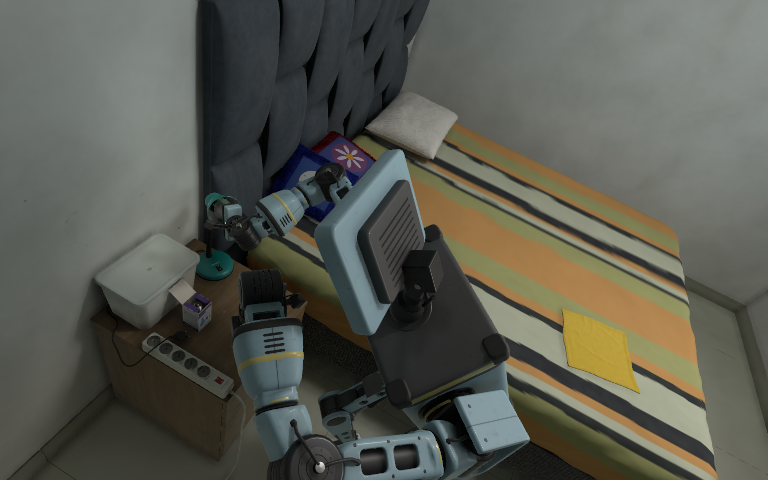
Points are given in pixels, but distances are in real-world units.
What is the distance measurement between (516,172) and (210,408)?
211.4 centimetres

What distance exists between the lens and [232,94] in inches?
51.92

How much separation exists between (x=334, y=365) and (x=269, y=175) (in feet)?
3.045

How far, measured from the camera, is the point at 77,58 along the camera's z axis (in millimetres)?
936

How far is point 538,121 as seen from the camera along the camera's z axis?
3098 millimetres

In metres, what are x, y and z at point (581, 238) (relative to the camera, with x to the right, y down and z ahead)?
(1.072, -0.008, 2.401)

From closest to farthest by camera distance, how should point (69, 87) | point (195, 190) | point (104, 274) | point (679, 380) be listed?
point (69, 87), point (104, 274), point (195, 190), point (679, 380)

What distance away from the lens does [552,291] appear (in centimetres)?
202.7

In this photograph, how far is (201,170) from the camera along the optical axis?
1.544m

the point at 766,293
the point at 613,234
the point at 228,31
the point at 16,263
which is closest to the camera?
the point at 16,263

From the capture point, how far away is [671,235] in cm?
269.4

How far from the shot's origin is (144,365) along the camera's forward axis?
1.422 metres

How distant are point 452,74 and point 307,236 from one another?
76.15 inches

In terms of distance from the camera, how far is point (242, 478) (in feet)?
5.439

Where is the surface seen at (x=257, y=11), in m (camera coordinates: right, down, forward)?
(-0.359, -0.649, 1.257)

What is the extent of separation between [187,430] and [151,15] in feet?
4.461

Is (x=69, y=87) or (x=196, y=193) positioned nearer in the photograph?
(x=69, y=87)

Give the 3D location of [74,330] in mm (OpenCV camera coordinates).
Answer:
(-941, 275, 1344)

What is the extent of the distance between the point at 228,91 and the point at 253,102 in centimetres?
12.0

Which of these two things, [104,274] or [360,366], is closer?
[104,274]

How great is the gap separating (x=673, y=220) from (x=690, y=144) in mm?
565

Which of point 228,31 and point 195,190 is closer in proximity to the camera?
point 228,31

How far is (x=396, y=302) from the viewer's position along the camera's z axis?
888 millimetres
